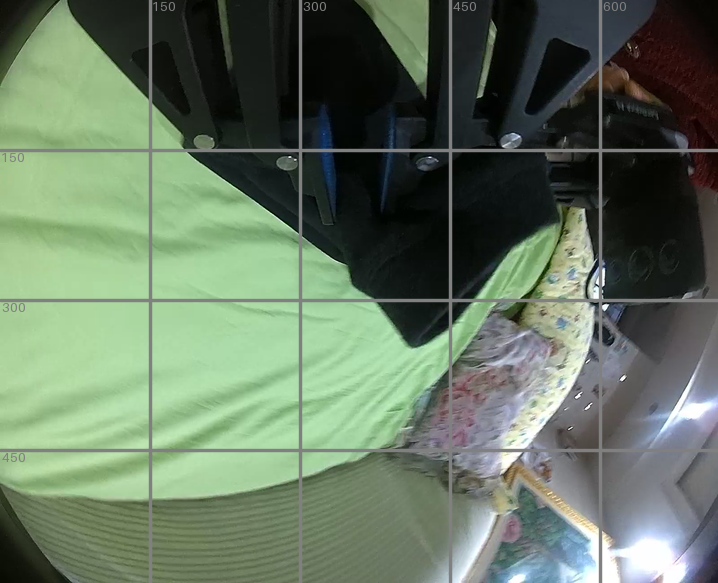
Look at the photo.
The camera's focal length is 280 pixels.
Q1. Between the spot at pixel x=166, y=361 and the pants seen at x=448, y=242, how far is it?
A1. ~20.1 centimeters

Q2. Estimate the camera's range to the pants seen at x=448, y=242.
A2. ~11.2 centimeters

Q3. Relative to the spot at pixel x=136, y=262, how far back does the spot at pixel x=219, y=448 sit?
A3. ~9.0 centimeters

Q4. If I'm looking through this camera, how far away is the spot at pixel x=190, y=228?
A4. ~14.1 centimeters

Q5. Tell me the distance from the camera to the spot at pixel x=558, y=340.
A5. ~54.6 centimeters

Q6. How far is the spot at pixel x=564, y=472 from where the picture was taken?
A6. ~119.1 centimeters

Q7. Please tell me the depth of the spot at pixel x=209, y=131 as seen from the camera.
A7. ~6.0 centimeters

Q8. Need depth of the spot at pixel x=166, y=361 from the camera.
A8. ~16.1 centimeters

